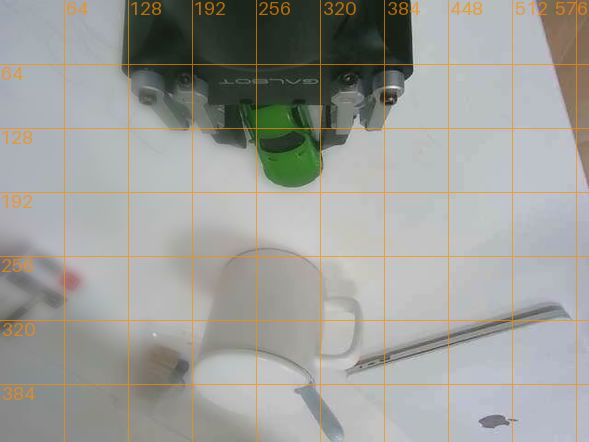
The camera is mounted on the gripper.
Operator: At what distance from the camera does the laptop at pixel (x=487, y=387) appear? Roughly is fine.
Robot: 36 cm.
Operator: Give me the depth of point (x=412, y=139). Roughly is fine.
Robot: 22 cm.
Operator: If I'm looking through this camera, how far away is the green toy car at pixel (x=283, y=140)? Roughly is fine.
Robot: 21 cm.
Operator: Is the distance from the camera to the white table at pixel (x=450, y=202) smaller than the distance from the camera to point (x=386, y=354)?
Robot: Yes.
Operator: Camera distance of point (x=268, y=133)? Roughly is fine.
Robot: 20 cm.
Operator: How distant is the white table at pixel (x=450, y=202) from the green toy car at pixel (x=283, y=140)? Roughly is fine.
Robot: 13 cm.
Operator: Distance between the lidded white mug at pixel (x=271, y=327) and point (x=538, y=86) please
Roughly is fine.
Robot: 21 cm.
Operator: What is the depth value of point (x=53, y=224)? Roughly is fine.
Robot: 30 cm.
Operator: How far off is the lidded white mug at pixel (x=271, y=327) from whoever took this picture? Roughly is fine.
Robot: 24 cm.
